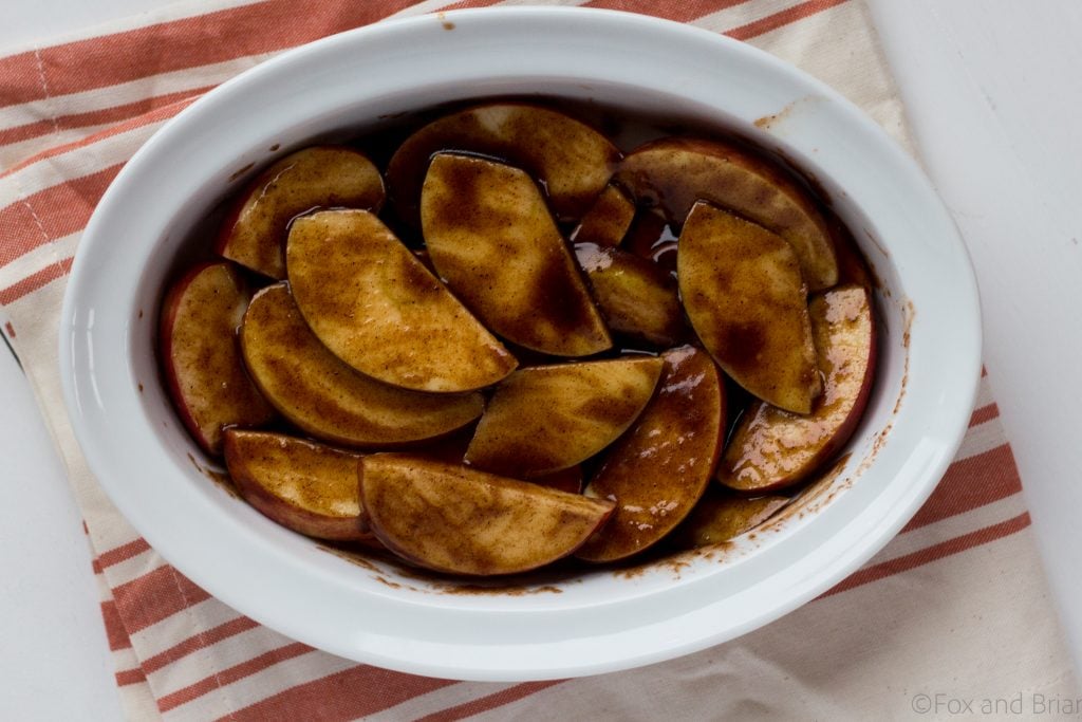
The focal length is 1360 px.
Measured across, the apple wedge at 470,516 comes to 2.9 centimeters.
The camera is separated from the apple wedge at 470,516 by 37.7 centimeters.
